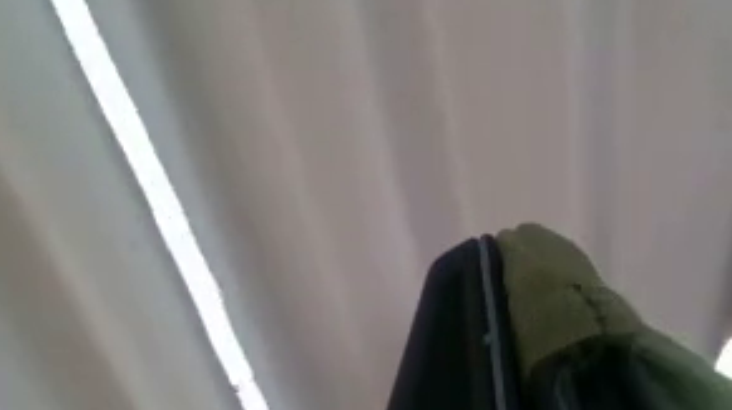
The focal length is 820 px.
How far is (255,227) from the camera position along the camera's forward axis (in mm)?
801

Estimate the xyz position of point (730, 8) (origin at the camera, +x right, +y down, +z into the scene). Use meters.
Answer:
(0.356, -0.191, 0.802)

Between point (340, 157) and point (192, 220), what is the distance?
0.145m

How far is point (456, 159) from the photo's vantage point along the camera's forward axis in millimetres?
833

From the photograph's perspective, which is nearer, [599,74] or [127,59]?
[127,59]

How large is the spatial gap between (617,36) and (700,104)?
14.3 centimetres

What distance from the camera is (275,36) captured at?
2.337 feet

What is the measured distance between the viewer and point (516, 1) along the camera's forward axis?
28.95 inches

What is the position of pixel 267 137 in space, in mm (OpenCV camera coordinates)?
(-85, -60, 764)

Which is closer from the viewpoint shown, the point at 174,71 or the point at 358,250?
the point at 174,71

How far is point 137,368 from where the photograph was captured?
0.896m

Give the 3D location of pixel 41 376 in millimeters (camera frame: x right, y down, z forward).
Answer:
(-323, 173, 851)

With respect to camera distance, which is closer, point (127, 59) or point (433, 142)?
point (127, 59)

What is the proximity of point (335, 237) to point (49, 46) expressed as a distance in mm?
318

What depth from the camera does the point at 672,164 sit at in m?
0.899

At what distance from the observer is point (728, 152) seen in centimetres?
89.9

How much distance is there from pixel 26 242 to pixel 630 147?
607 millimetres

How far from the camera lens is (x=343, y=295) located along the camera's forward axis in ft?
2.932

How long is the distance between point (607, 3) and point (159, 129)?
408mm

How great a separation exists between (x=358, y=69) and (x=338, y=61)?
18mm

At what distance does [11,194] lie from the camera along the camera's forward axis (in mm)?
772
